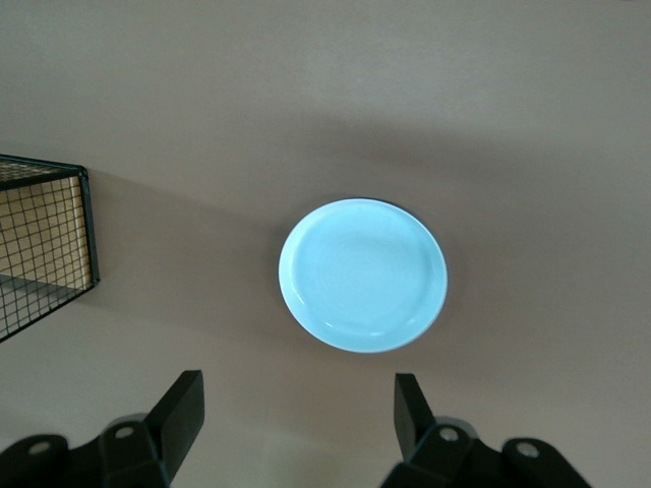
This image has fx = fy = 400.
The 3D distance between the spot at pixel (142, 435) and the spot at pixel (231, 171) comes to 35.7 cm.
Comparing the spot at pixel (127, 259) and the spot at pixel (215, 39), the smaller distance from the camera belongs to the spot at pixel (215, 39).
Depth comparison of the spot at pixel (142, 435) and the spot at pixel (341, 199): the farther is the spot at pixel (341, 199).
In this image, the depth of the spot at pixel (464, 289) is roughly 43.7 cm.
The vector from the spot at pixel (127, 259) to the spot at pixel (215, 39) has a length of 28.8 cm.
